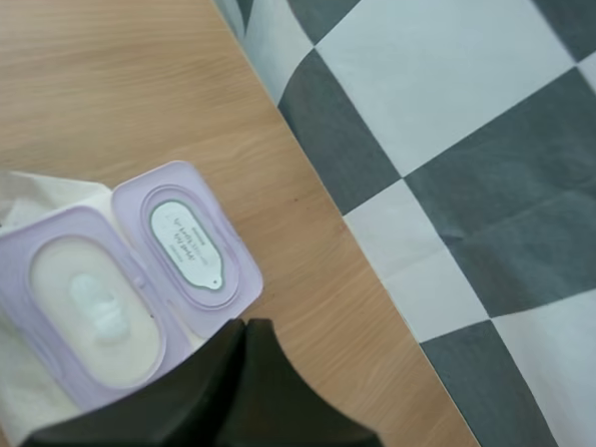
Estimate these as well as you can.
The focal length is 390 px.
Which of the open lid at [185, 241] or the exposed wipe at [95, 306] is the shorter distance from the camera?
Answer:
The exposed wipe.
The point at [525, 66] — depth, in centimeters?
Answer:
29.6cm.
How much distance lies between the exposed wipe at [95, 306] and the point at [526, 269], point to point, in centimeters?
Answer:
32.8cm.
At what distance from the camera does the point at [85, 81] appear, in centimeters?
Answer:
33.5cm.
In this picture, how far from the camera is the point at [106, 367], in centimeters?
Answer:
20.6cm.
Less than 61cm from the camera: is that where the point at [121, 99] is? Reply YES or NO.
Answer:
YES.
